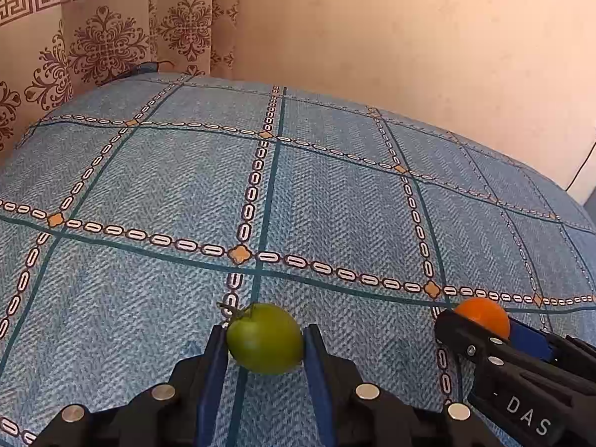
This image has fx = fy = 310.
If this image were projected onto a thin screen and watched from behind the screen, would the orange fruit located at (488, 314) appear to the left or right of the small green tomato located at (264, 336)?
left
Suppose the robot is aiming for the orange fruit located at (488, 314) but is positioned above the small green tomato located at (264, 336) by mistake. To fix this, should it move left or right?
right
